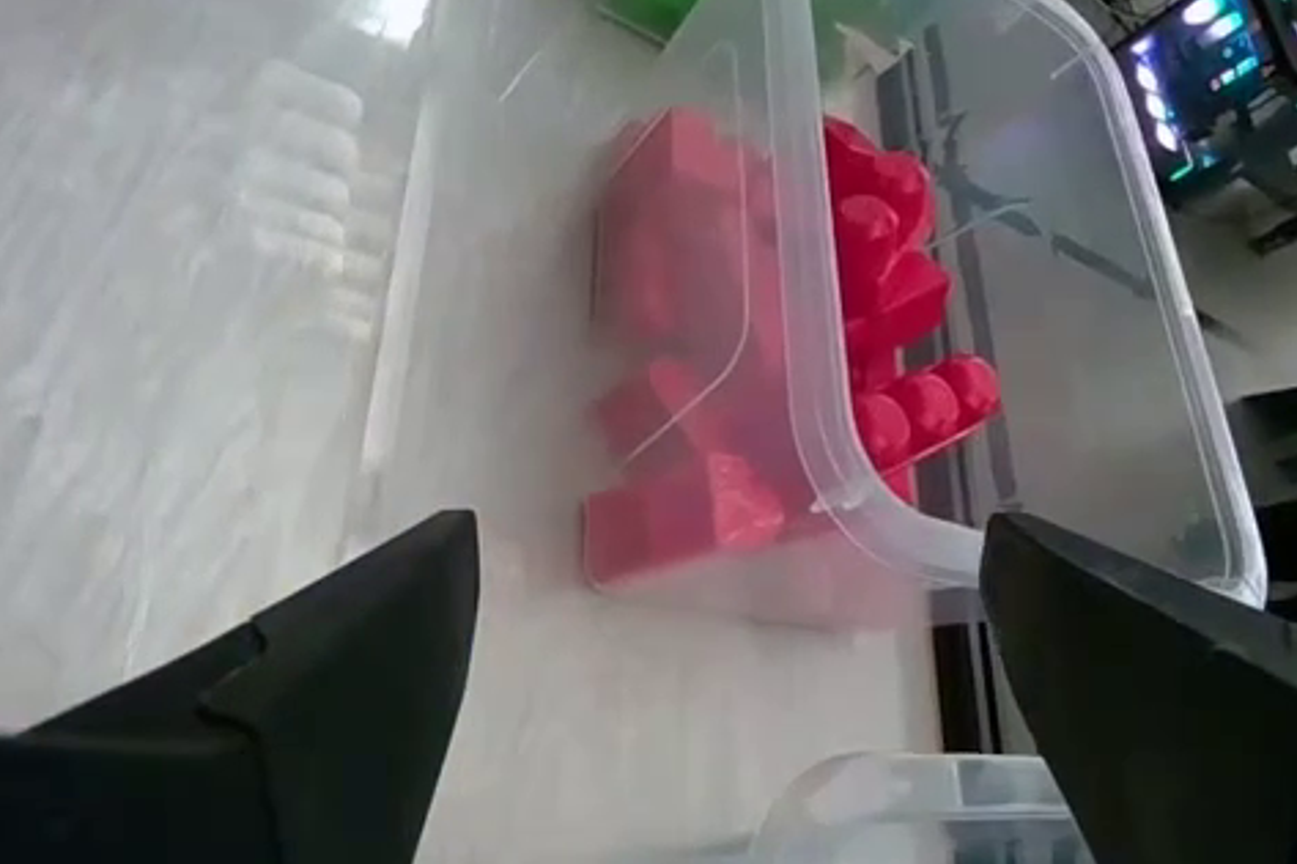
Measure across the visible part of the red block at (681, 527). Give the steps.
Physical size ≈ 2.9 cm
Edge pixels: (668, 472), (689, 560)
Size in pixels = √((689 - 668)² + (560 - 472)²) = 90 px
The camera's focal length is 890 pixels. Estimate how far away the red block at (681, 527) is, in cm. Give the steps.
Depth = focal length × physical size / size in pixels = 890 × 2.9 / 90 = 28.7 cm
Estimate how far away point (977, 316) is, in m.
0.404
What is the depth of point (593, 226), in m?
0.388
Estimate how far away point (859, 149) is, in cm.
35.3
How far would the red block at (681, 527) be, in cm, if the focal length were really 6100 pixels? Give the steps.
Depth = focal length × physical size / size in pixels = 6100 × 2.9 / 90 = 196.6 cm
